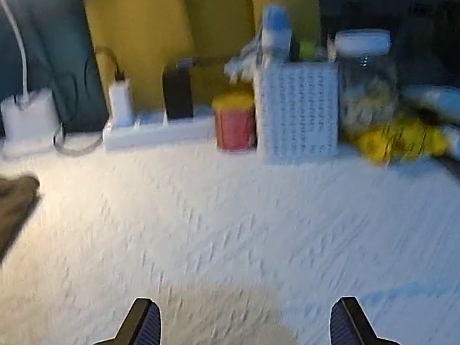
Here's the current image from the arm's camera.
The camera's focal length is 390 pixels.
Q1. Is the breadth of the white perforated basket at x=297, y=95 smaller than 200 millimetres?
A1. Yes

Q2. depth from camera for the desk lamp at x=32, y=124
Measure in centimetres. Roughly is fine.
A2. 55 centimetres

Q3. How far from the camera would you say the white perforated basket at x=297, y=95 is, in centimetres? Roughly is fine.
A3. 44 centimetres

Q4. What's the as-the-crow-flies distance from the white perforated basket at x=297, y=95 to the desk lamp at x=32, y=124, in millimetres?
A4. 410 millimetres

